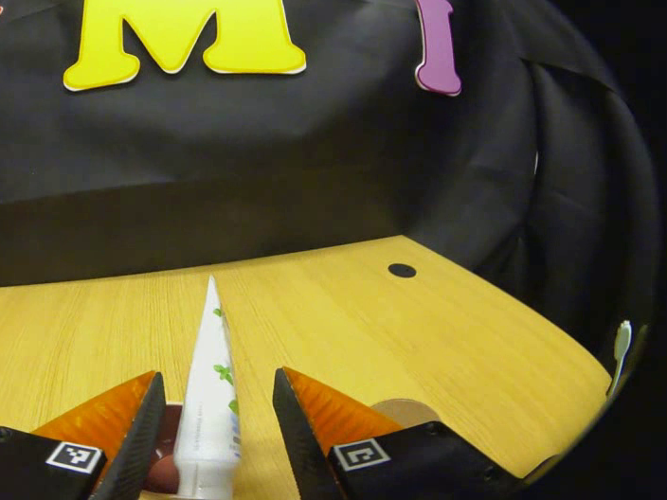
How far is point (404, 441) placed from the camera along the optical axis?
3.13 inches

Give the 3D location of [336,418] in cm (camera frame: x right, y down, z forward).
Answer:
(0.7, 7.2, 10.1)

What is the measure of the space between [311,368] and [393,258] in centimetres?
35.1

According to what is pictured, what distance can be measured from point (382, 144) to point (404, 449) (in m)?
0.528

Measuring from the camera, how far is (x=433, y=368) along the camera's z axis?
0.987ft

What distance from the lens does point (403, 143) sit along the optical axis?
21.27 inches

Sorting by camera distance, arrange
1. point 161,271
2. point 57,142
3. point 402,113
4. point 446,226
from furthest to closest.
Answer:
point 446,226, point 402,113, point 161,271, point 57,142

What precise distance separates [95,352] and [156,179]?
0.269 meters

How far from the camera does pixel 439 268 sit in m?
0.569

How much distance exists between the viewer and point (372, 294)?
44.7cm

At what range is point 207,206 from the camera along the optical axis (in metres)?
0.408

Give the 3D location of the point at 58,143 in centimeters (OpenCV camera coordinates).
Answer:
(-33.9, -17.0, 24.9)

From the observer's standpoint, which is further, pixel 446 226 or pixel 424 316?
pixel 446 226

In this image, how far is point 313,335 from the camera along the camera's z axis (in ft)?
1.090

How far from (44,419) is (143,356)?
0.135m

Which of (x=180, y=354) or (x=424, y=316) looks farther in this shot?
(x=424, y=316)

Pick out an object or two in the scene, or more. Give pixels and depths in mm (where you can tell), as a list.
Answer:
- counter (46, 347): 208 mm
- cup (162, 470)
- toothpaste (209, 413)
- coaster (404, 413): 231 mm

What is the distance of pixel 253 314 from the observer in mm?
351
